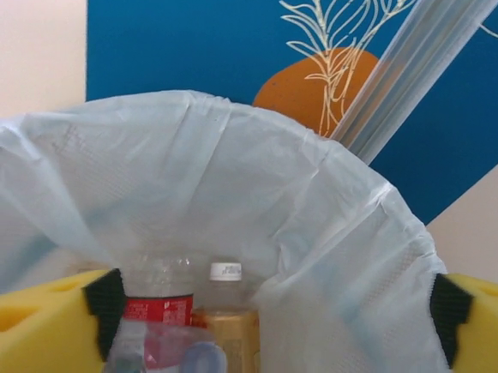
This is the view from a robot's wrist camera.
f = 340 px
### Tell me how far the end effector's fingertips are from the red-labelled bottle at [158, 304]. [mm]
220 mm

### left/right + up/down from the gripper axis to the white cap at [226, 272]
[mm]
left 47 mm / down 164 mm

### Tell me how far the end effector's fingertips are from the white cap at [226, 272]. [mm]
245 mm

